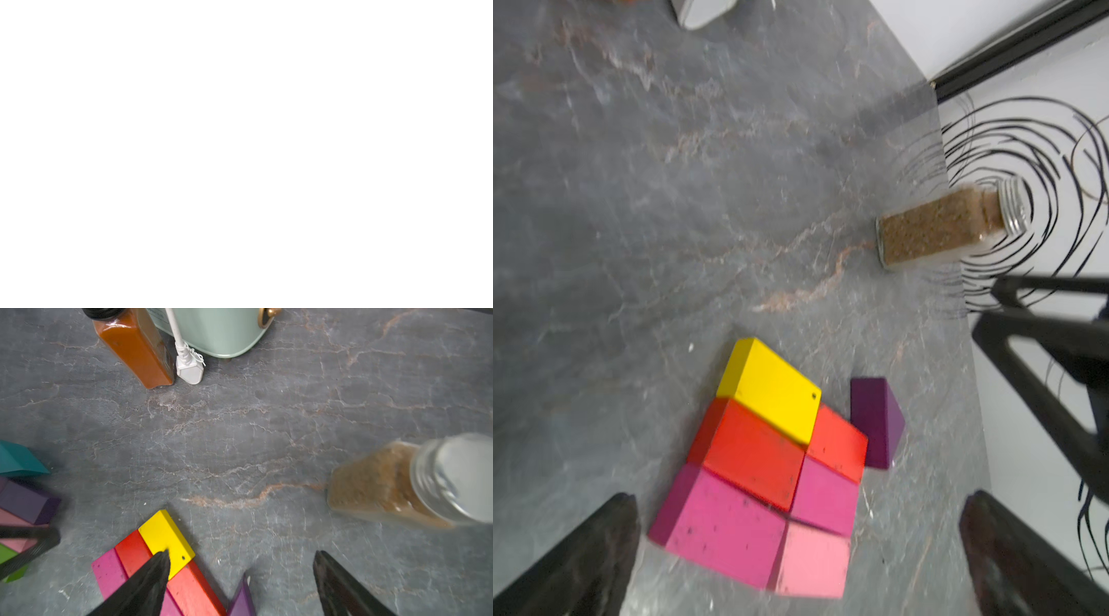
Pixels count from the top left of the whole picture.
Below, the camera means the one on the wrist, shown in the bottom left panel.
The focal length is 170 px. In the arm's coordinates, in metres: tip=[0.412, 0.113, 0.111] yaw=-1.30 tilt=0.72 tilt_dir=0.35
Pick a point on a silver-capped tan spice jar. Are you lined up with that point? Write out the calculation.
Silver-capped tan spice jar: pixel (379, 490)
Where the gripper would land if it went straight down: (248, 534)
Error right in the picture ≈ 0.091 m
Error up in the picture ≈ 0.038 m
Picture right, in the arm's axes = (cos(yaw), sin(yaw)) = (cos(-1.30), sin(-1.30)) = (0.267, -0.964)
Picture up, in the arm's axes = (-sin(yaw), cos(yaw)) = (0.964, 0.267)
Move = error right × picture right + error up × picture up = 0.091 × (0.267, -0.964) + 0.038 × (0.964, 0.267) = (0.061, -0.078) m
Goal = tip + move = (0.412, 0.113) + (0.061, -0.078) = (0.473, 0.035) m
Distance to move = √(0.061² + (-0.078)²) = 0.099 m
Lined up (within 0.02 m)? 0.099 ≥ 0.02, so no
